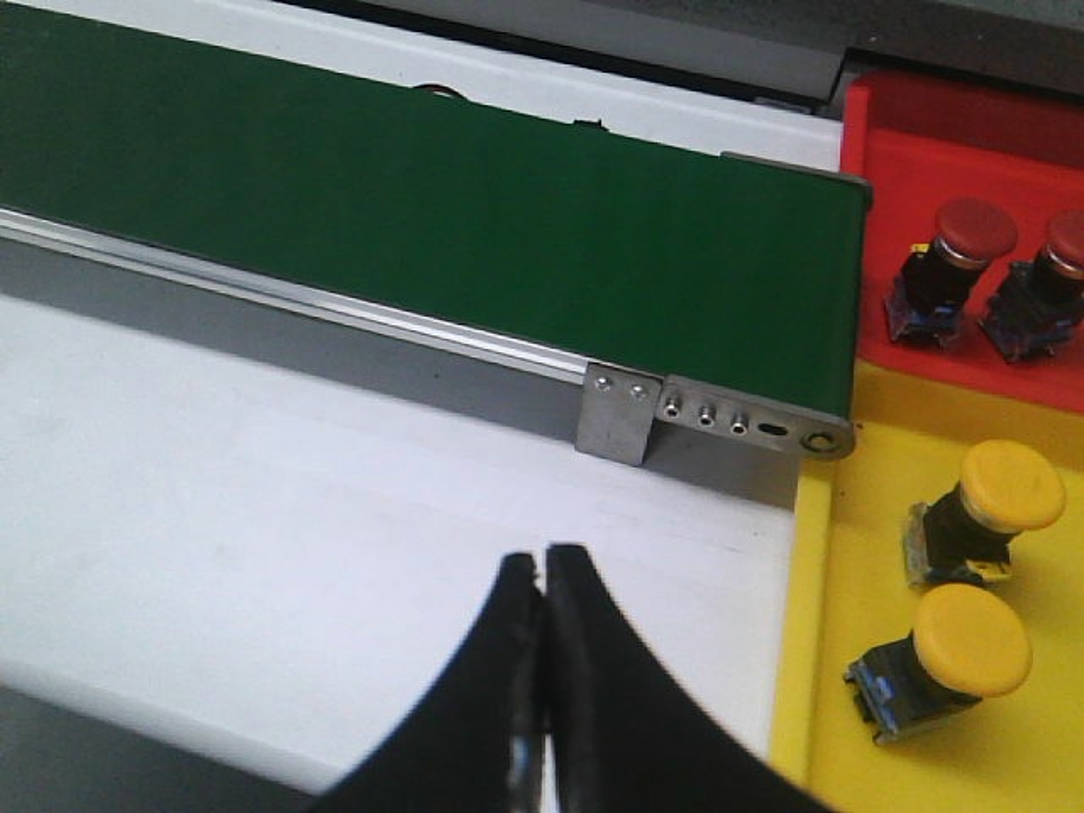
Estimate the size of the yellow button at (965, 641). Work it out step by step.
Real span: about 3.7 cm
Endpoints: (913, 641), (1028, 641)
Span in the image = 1028 - 913 = 115 px
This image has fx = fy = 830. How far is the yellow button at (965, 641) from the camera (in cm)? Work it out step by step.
Distance from the camera = focal length * real span / span in the image = 830 * 3.7 / 115 = 26.7 cm
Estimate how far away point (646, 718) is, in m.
0.07
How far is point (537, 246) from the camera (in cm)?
39.1
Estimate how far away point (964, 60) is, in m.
0.51
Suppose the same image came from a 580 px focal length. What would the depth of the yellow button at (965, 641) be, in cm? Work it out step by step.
Distance from the camera = focal length * real span / span in the image = 580 * 3.7 / 115 = 18.7 cm
